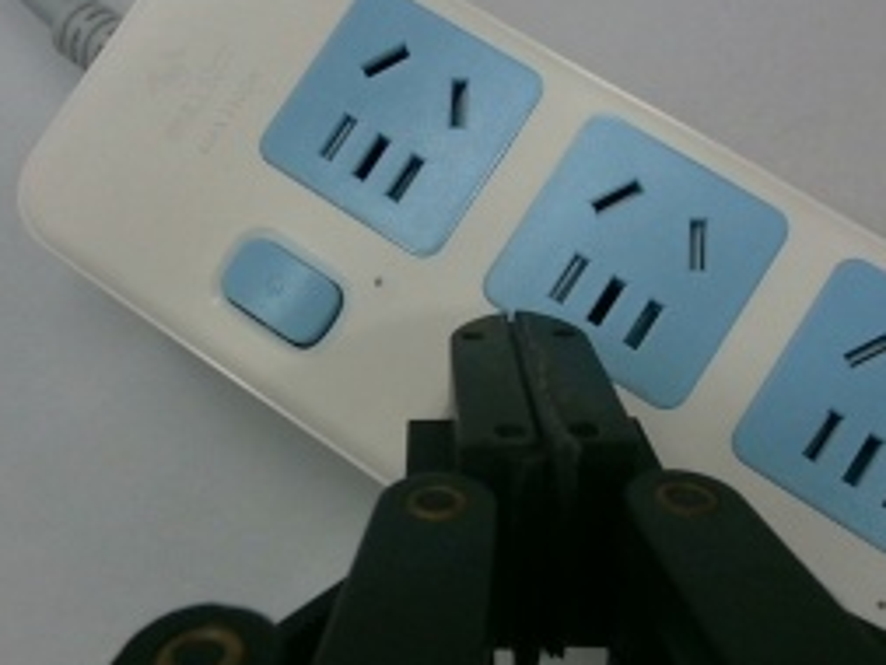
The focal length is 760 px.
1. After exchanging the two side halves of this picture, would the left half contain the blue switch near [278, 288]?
No
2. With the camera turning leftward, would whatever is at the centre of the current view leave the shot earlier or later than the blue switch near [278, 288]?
Earlier
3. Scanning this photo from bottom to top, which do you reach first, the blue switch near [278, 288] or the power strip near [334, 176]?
The blue switch
